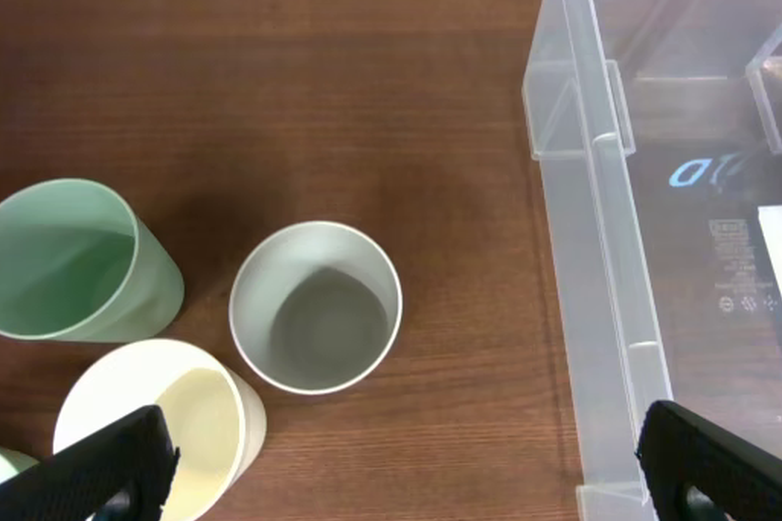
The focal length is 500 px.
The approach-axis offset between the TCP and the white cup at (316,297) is 0.19 m.
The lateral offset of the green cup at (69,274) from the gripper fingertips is 0.20 m left.
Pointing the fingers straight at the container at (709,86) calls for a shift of 0.22 m right and 0.03 m up.
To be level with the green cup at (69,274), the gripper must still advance 0.18 m.
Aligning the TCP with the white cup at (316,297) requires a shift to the left.
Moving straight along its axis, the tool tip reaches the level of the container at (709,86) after 0.31 m.
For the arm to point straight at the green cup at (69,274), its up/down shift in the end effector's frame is 0.06 m down.
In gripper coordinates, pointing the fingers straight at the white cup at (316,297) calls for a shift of 0.06 m left and 0.08 m down.
